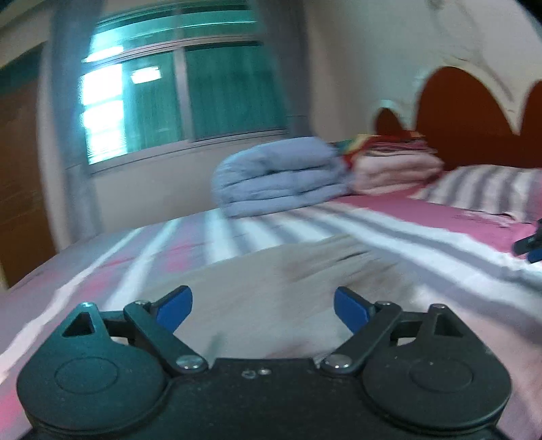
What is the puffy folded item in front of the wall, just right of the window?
A folded blue comforter
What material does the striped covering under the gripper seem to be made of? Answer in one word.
Fabric
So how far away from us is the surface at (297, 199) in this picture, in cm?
Approx. 91.9 cm
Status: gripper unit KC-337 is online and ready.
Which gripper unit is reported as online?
KC-337
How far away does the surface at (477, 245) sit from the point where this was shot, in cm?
Approx. 32.2 cm
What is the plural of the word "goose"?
Geese
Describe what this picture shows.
A black gripper with blue pads reaches over a bed with striped covers, with folded bedding, a headboard and a curtained window behind it.
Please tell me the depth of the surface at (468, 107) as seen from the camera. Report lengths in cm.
Approx. 74.5 cm
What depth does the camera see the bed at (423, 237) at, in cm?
Approx. 41.2 cm
